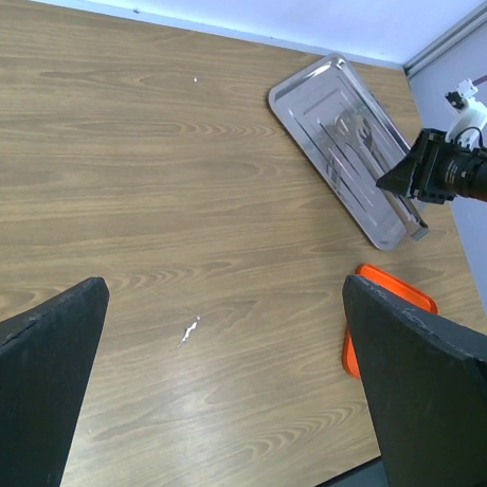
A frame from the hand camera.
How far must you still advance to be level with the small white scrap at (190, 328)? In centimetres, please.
15.9 centimetres from the fingertips.

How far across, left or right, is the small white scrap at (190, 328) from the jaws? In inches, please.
Estimate: 1.8 inches to the left.

